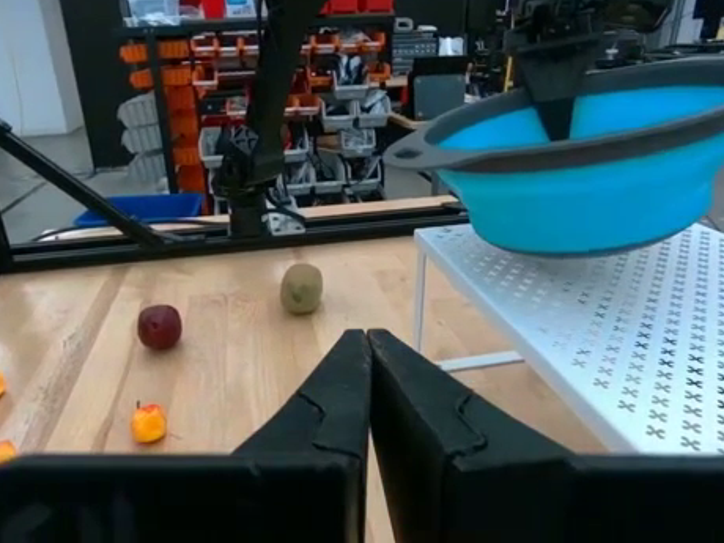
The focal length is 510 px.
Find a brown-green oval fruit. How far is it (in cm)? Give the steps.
Location: (302, 277)
Endpoints: (301, 265), (301, 313)
Size in the image = 313 - 265 = 48 px
Physical size ≈ 5.5 cm
Distance from the camera = focal length · physical size / size in the image = 510 · 5.5 / 48 = 58.4 cm
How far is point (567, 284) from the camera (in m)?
0.321
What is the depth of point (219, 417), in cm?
42.4
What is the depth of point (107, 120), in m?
3.908
